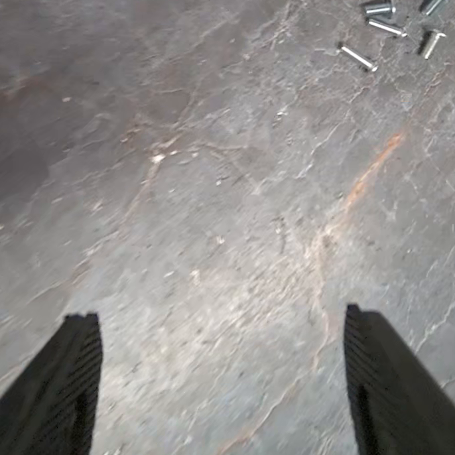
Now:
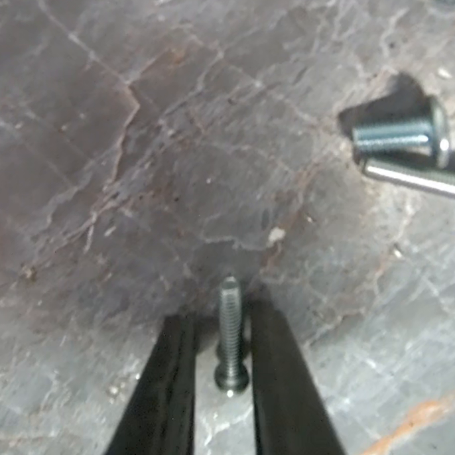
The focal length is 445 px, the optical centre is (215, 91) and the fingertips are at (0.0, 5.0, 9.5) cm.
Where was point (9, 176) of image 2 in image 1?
[247, 13]
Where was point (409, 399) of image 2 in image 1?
[388, 131]
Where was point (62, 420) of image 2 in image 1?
[250, 138]
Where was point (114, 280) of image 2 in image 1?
[280, 64]
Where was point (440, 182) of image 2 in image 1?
[391, 28]
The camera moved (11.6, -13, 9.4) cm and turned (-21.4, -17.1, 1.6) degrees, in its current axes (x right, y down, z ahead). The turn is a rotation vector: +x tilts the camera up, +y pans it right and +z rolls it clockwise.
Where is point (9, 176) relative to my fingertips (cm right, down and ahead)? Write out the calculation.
Match in image 1: (247, 13)
Lens distortion: small
With the camera's turn undone = (247, 13) rotated by (21.4, 17.1, -1.6) degrees = (401, -199)
Shift in x = 401 - 9 = 392 px
Pixels from centre = 401 - 215 = 186 px
Depth = (focal length * move right - pixels from centre * move ahead) / shift = (445 * 11.6 - 186 * 9.4) / 392 = (5162 - 1748.4) / 392 = 3413.6 / 392 = 8.7 cm
Right of the camera = (x - centre x) * depth / focal length = (9 - 215) * 8.7 / 445 = -4.0 cm
Down from the camera = (y - centre y) * depth / focal length = (176 - 91) * 8.7 / 445 = 1.7 cm
Offset = (right, down, depth) - fingertips = (-4.0, 1.7, 8.7) - (0.0, 5.0, 9.5) = (-4.0, -3.3, -0.8) cm
If I closed now, would that point be between the fingertips? no
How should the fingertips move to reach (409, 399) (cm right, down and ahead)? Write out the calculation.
Match in image 1: (388, 131)
Lens distortion: small
With the camera's turn undone = (388, 131) rotated by (21.4, 17.1, -1.6) degrees = (580, -57)
Shift in y = -57 - 399 = -456 px
Pixels from centre = -57 - 91 = -148 px
Depth = (focal length * move down - pixels from centre * move ahead) / shift = (445 * (-13) - (-148) * 9.4) / (-456) = (-5785 - (-1391.2)) / (-456) = -4393.8 / (-456) = 9.6 cm
Right of the camera ~ 4.2 cm
Down from the camera ~ 6.3 cm
Offset = (right, down, depth) - fingertips = (4.2, 6.3, 9.6) - (0.0, 5.0, 9.5) = (4.2, 1.3, 0.1) cm
If I closed now, would that point be between the fingertips? maybe
